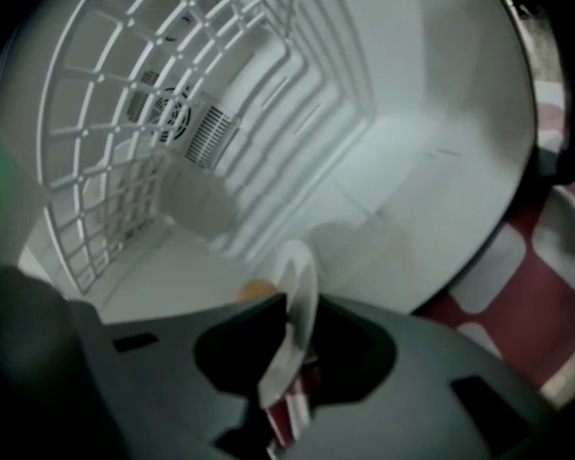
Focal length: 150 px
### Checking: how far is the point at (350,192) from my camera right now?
14.3 cm.

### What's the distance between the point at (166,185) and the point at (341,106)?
I'd say 29.8 cm.

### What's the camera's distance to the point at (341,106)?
The camera is 15.9 cm from the point at (341,106).

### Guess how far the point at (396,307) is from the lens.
7.4 cm.

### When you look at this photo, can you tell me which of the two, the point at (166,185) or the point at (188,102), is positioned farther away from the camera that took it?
The point at (166,185), I'd say.

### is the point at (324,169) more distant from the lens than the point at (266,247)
no

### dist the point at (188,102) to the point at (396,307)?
I'd say 26.3 cm.

